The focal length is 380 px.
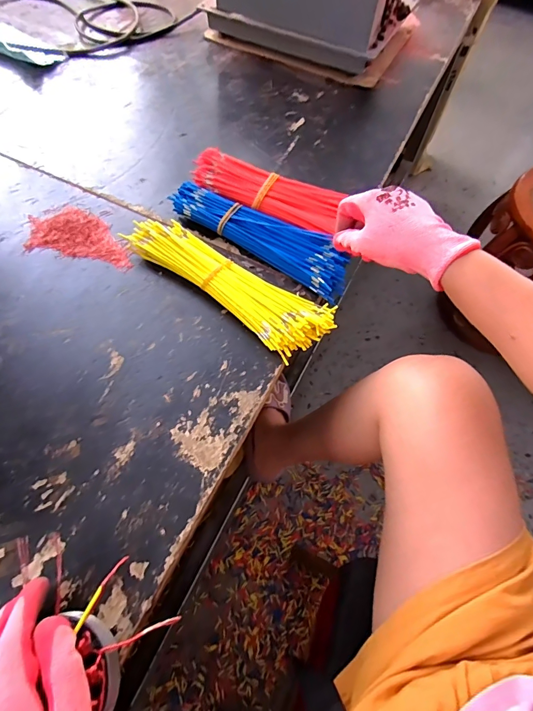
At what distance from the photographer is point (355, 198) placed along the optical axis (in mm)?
377

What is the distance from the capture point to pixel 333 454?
0.526 meters

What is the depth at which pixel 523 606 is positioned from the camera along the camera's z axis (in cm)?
34.5

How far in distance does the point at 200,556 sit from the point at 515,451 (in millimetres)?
807

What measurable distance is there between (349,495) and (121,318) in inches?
27.09

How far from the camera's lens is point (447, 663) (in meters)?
0.342

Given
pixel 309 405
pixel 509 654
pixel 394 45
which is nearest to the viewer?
pixel 509 654

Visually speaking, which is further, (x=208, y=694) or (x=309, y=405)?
(x=309, y=405)

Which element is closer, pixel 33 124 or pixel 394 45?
pixel 33 124

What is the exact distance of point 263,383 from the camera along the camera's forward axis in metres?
0.401

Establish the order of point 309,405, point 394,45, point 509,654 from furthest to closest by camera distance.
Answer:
point 309,405 → point 394,45 → point 509,654

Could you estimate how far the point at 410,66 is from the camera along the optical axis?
69.5 centimetres

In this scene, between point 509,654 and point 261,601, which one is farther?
point 261,601

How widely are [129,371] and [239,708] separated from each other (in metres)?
0.717

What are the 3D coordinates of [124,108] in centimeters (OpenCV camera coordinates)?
(-23.3, -40.7, 62.0)

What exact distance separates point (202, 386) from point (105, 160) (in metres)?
0.396

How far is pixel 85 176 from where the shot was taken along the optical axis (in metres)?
0.538

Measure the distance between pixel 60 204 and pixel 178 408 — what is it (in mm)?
344

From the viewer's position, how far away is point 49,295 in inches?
17.69

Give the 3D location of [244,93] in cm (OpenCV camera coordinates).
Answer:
(-3.8, -45.0, 64.6)

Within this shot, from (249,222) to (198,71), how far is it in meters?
0.407

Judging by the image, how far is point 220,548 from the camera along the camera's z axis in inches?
32.67

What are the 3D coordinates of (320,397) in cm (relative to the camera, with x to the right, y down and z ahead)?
(14.4, 11.2, 100.3)
